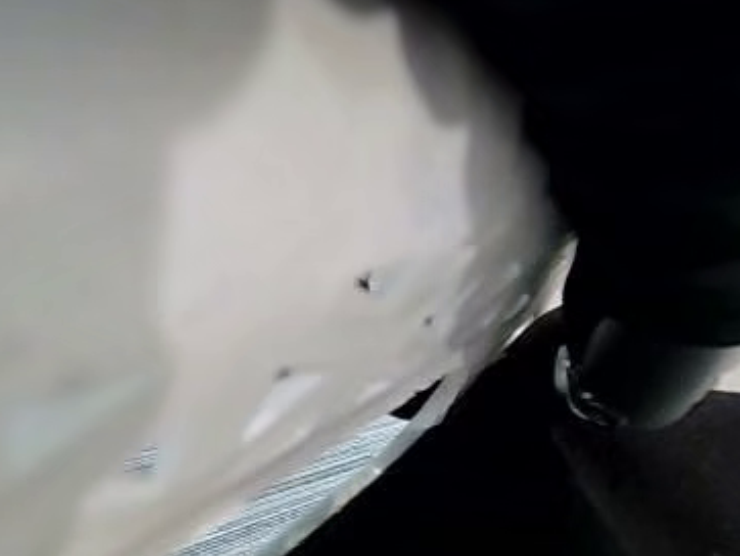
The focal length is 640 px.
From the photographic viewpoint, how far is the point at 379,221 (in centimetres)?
7.0

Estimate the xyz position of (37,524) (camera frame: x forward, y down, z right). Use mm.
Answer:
(58, 24, -32)

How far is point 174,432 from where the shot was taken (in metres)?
0.064

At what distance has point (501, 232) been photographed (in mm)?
85

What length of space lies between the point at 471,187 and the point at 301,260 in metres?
0.024

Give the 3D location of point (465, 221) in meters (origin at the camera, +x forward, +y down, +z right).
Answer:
(0.079, -0.007, 0.011)

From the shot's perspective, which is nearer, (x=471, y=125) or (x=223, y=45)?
(x=223, y=45)

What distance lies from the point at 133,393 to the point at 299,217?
2.3 centimetres

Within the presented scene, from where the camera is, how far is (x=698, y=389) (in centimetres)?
9.3

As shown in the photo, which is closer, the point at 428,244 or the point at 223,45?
the point at 223,45

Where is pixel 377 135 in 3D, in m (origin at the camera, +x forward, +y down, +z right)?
(0.065, -0.014, 0.001)

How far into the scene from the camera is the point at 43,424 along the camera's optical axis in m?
0.053

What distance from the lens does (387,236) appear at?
72 mm

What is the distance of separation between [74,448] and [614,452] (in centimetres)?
8.3

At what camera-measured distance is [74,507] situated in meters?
0.060

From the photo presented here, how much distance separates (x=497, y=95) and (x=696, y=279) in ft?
0.098

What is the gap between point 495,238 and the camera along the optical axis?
0.279 feet

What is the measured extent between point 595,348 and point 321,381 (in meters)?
0.041

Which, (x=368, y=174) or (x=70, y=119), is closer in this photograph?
(x=70, y=119)

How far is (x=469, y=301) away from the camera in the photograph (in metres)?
0.089
